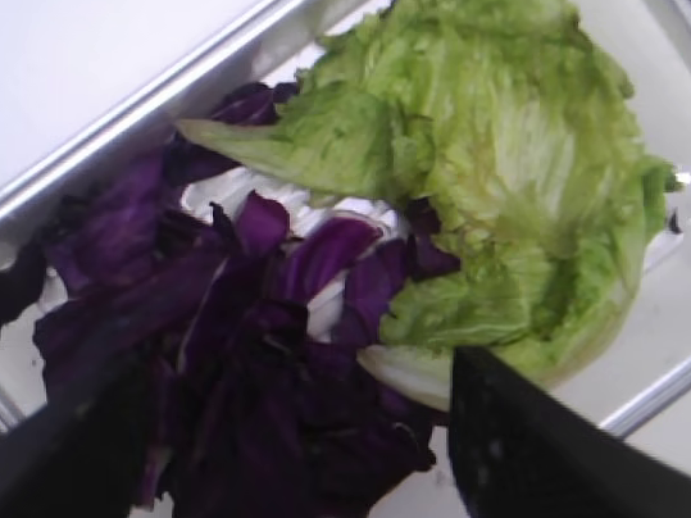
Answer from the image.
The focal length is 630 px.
Q: How much further along its pointing direction must the tool tip go to reach the level of the cabbage at pixel (257, 395)? [cm] Just the number.
A: 4.3
Q: How far to the left or right of where the gripper is pointing is the cabbage at pixel (257, 395)? [cm] Just the number. Positive means left.
A: +1.1
